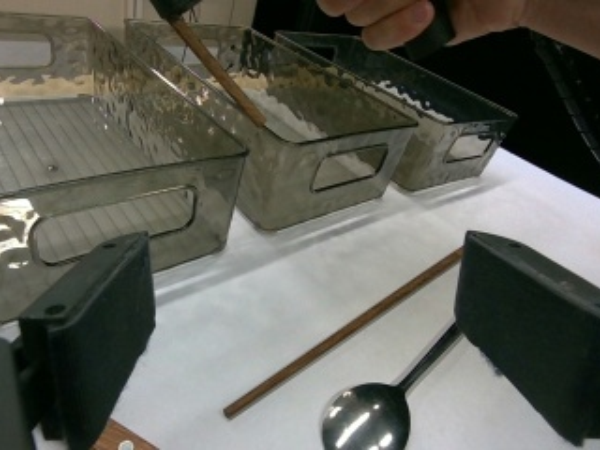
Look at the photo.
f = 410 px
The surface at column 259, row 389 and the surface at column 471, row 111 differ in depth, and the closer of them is the surface at column 259, row 389.
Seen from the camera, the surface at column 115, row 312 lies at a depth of 71 millimetres.
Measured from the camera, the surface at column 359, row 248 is 320 millimetres away.
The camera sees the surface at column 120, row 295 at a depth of 74 millimetres.
